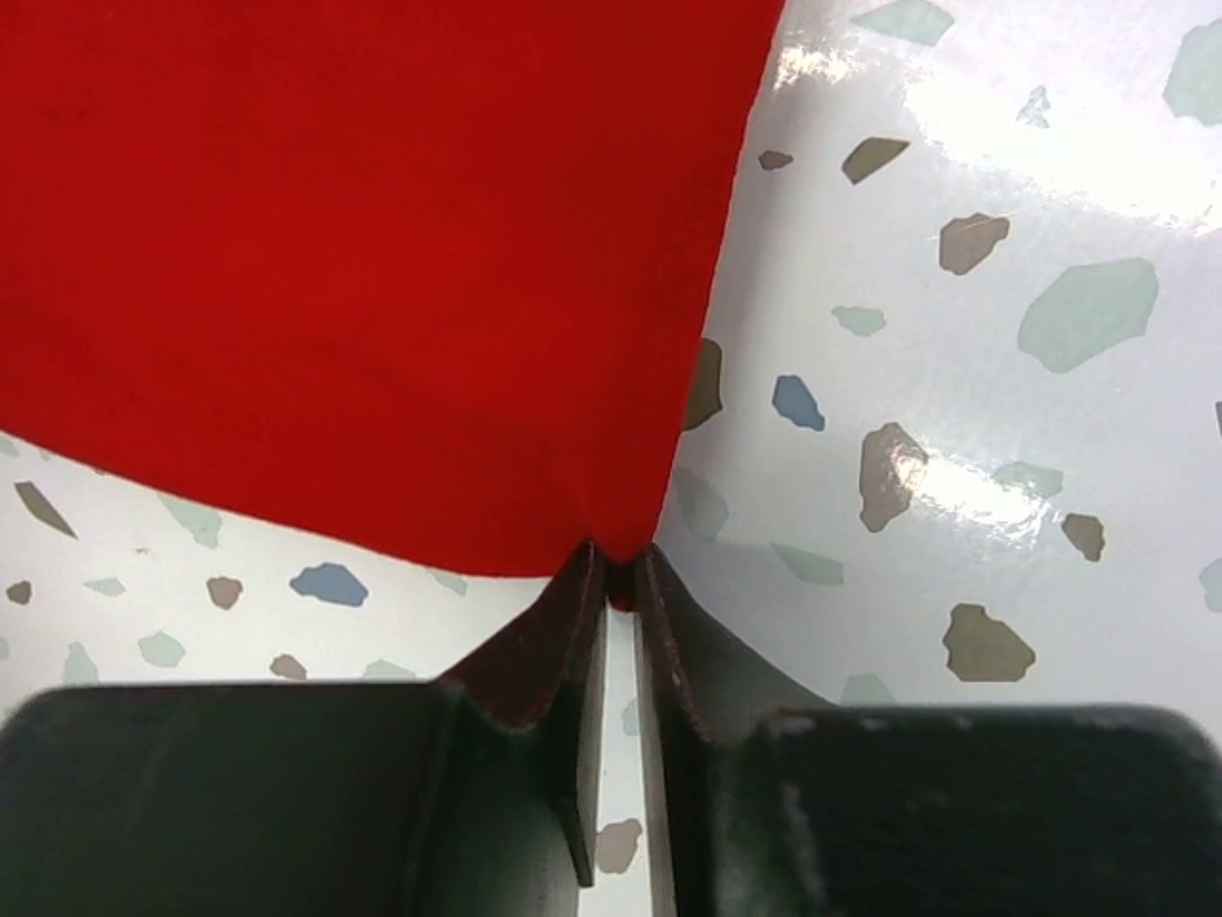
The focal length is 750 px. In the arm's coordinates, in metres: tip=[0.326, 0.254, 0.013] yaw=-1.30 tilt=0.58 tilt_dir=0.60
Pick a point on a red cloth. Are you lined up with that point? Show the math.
Red cloth: pixel (358, 266)
Spot straight below the gripper: (623, 552)
Offset right in the picture ≈ -0.045 m
Offset up in the picture ≈ 0.057 m
Picture right, in the arm's axes = (cos(yaw), sin(yaw)) = (cos(-1.30), sin(-1.30)) = (0.267, -0.964)
Picture up, in the arm's axes = (-sin(yaw), cos(yaw)) = (0.964, 0.267)
Move = offset right × picture right + offset up × picture up = -0.045 × (0.267, -0.964) + 0.057 × (0.964, 0.267) = (0.043, 0.059) m
Target = tip + move = (0.326, 0.254) + (0.043, 0.059) = (0.369, 0.313) m
Distance to move = √(0.043² + 0.059²) = 0.073 m
Lined up (within 0.02 m)? 0.073 ≥ 0.02, so no
